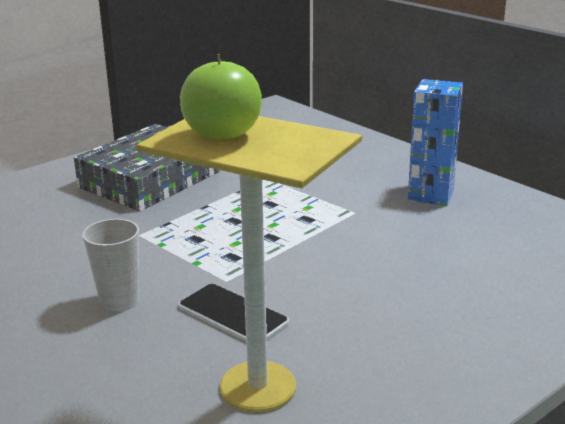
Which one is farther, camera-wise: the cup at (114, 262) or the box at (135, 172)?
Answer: the box
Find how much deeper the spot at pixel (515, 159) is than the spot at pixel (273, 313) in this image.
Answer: 52.5 centimeters
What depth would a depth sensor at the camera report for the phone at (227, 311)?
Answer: 111.7 centimeters
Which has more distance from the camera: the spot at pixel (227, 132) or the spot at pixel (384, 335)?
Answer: the spot at pixel (384, 335)
